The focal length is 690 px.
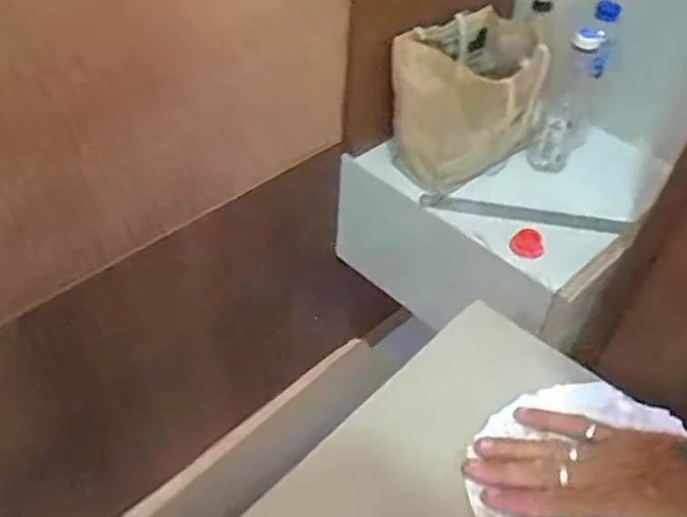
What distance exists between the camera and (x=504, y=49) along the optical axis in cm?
96.4

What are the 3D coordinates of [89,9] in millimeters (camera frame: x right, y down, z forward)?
(-227, -222, 612)

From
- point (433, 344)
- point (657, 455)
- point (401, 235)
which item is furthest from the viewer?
point (401, 235)

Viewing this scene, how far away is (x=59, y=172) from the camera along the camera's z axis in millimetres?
677

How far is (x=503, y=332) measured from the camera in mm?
564

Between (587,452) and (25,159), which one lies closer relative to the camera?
(587,452)

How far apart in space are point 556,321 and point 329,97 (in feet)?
1.330

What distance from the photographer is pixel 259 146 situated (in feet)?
2.807

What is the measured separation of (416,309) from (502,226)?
9.18 inches

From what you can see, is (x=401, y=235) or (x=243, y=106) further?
(x=401, y=235)

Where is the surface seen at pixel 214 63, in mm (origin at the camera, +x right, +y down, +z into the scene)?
(-142, -215, 757)

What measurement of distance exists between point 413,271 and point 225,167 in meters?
0.342

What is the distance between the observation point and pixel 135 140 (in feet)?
2.399

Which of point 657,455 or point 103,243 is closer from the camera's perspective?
point 657,455

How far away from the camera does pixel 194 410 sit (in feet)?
3.622

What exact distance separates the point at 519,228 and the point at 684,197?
0.658 feet

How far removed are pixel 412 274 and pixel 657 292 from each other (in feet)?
1.204

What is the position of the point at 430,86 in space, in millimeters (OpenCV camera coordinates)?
(108, -214, 850)

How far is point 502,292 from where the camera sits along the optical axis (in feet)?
3.391

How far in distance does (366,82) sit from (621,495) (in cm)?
63.9

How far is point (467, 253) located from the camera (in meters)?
1.026

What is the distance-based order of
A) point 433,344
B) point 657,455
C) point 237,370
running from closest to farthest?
point 657,455, point 433,344, point 237,370

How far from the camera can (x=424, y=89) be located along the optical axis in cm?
85.4
